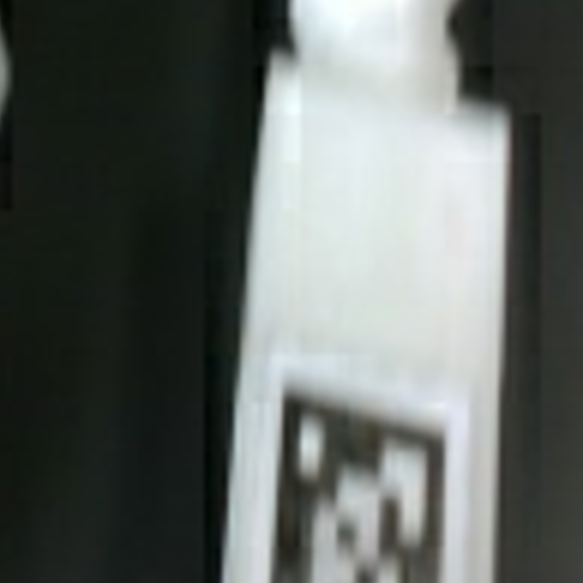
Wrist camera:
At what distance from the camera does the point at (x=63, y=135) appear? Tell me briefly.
The point at (x=63, y=135) sits about 5.8 inches away.
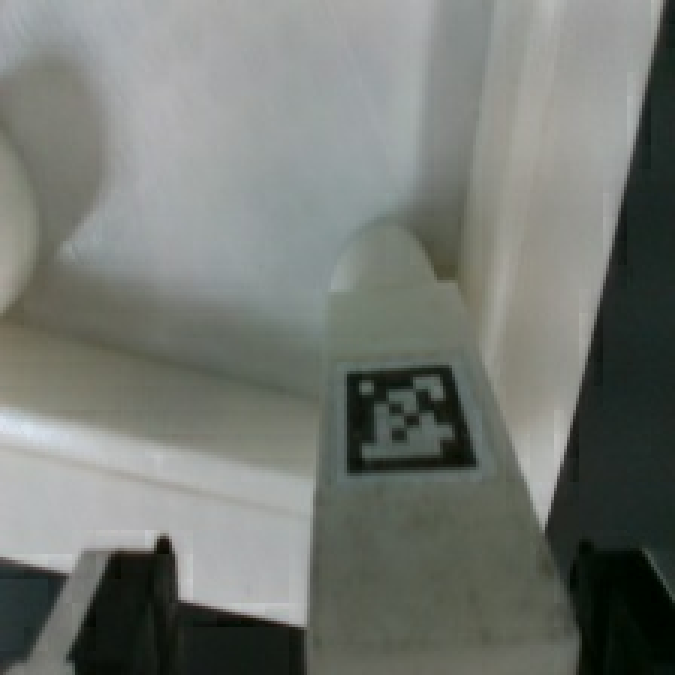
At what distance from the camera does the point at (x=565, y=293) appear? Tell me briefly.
The point at (x=565, y=293) sits about 4.5 inches away.
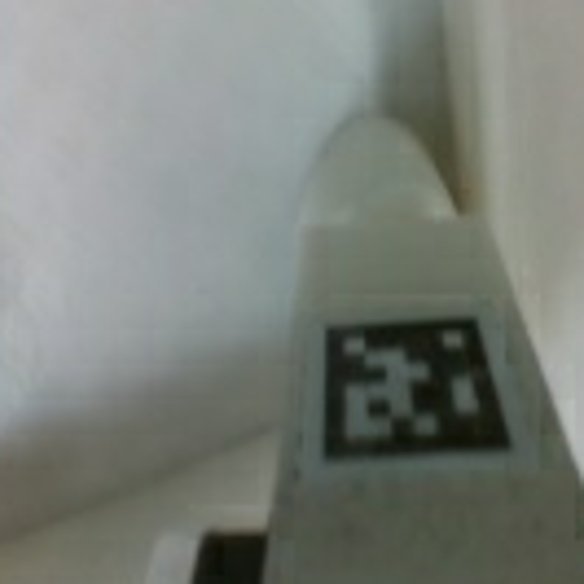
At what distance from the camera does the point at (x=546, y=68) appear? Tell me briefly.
The point at (x=546, y=68) sits about 4.5 inches away.
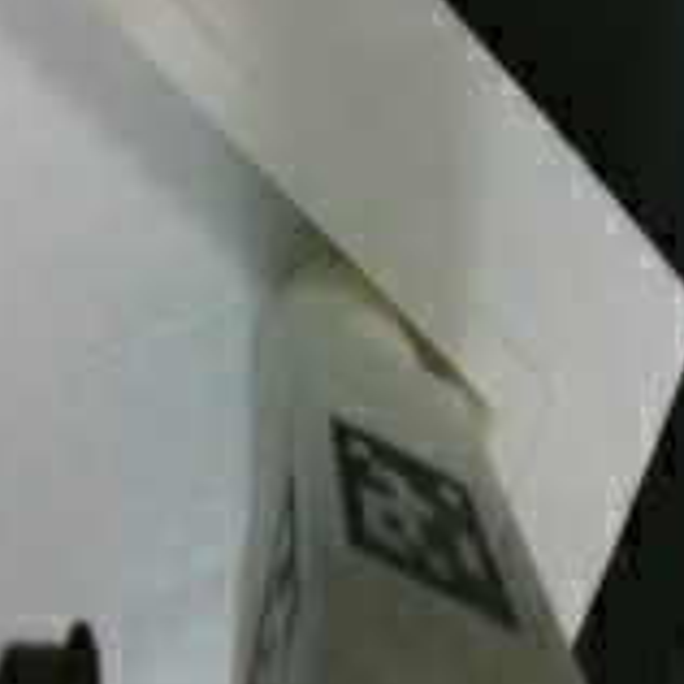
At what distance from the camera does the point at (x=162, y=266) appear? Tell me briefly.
The point at (x=162, y=266) sits about 5.2 inches away.
